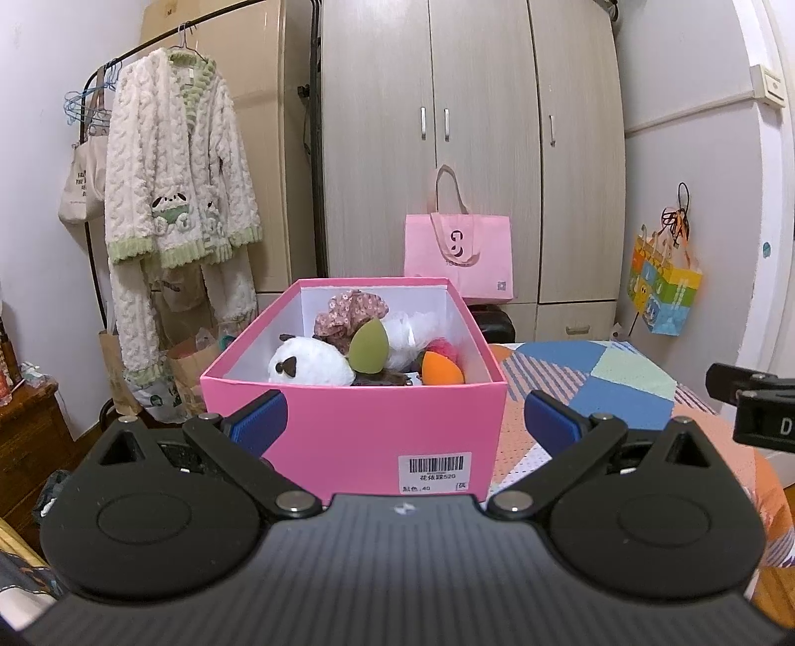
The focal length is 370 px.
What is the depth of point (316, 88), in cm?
107.9
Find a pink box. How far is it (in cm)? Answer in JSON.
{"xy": [358, 428], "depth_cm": 22.6}
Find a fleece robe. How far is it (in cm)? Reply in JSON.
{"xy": [174, 198], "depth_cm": 81.7}
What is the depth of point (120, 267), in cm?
73.2
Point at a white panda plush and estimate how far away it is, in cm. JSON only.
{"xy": [308, 367], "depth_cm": 34.5}
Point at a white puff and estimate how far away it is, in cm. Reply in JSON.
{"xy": [413, 333], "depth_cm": 40.8}
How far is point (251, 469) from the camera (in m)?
0.069
